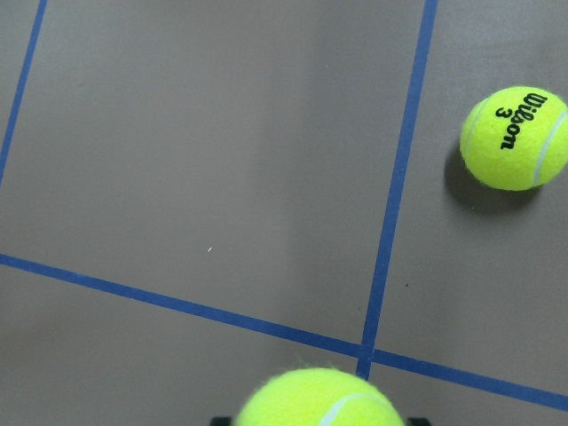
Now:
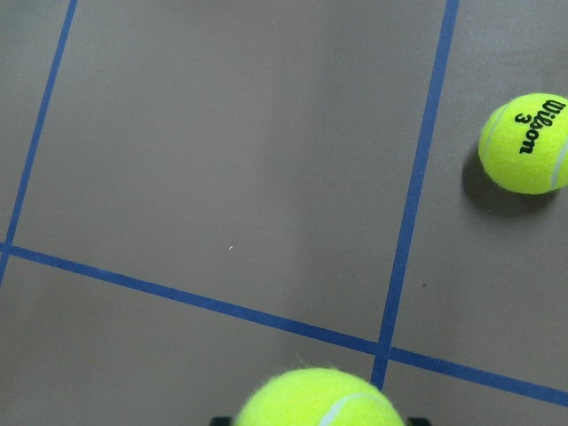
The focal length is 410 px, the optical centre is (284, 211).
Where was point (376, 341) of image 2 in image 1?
[359, 343]
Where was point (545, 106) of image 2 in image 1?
[526, 99]
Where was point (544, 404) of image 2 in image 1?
[529, 404]
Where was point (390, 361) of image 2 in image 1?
[373, 364]
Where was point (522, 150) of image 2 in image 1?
[503, 145]
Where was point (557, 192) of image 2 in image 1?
[540, 188]
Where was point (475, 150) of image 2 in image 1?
[456, 146]
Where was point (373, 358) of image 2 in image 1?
[356, 360]
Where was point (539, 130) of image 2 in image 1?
[520, 125]
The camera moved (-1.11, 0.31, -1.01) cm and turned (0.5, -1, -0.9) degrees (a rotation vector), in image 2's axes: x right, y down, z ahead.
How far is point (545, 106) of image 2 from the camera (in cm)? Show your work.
Match in image 1: (526, 99)
Lens distortion: small
With the camera's turn undone = (526, 99) rotated by (-0.5, 1, 0.9) degrees = (537, 106)
Disparity in x = 537 - 545 = -8 px, too small to triangulate
Estimated depth ~ 26.1 cm
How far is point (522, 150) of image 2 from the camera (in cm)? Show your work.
Match in image 1: (503, 145)
Lens distortion: small
With the camera's turn undone = (503, 145) rotated by (-0.5, 1, 0.9) degrees = (513, 152)
Disparity in x = 513 - 522 = -9 px, too small to triangulate
Estimated depth ~ 26.3 cm
